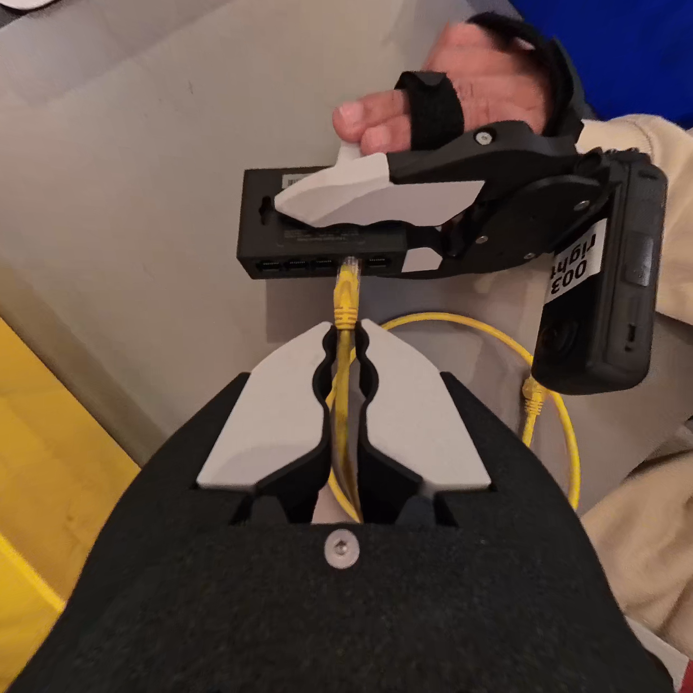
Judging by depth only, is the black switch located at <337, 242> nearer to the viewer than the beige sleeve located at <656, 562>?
yes

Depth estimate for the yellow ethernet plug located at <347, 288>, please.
It's roughly 139 millimetres from the lens.

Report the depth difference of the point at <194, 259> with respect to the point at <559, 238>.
About 67 millimetres further away.

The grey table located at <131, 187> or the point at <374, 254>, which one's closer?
The closer one is the point at <374, 254>.

